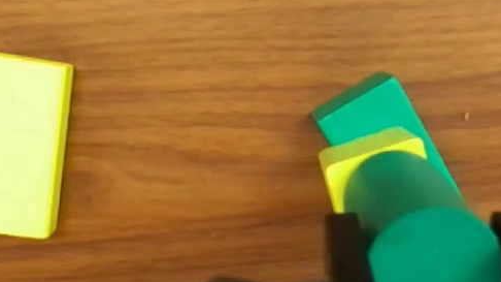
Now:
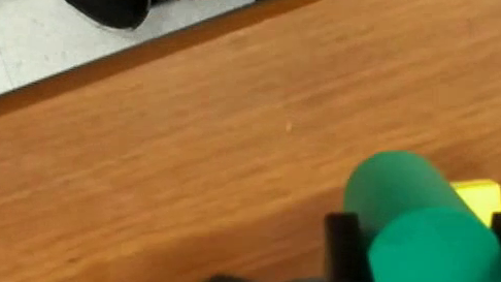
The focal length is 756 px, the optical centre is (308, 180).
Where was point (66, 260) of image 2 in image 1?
out of view
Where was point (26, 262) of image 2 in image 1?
out of view
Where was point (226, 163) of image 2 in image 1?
out of view
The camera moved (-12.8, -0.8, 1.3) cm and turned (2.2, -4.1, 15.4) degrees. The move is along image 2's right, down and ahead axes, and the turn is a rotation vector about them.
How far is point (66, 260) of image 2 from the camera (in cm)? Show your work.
In image 1: out of view, so can't triangulate
Depth by eye ≈ 25.6 cm
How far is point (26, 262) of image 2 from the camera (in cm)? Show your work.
In image 1: out of view, so can't triangulate
Depth by eye ≈ 25.6 cm
